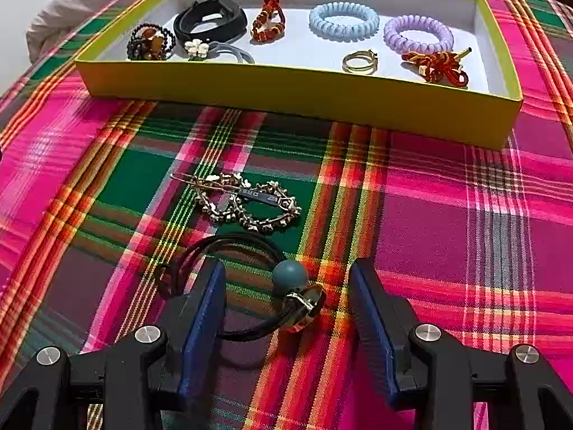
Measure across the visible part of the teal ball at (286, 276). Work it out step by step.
Real span ~ 1.3 cm
Edges: (272, 280), (306, 271)
Span in pixels = sqrt((306 - 272)**2 + (280 - 271)**2) = 35 px
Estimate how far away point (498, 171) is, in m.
0.145
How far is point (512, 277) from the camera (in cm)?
11.4
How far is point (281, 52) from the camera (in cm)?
21.9
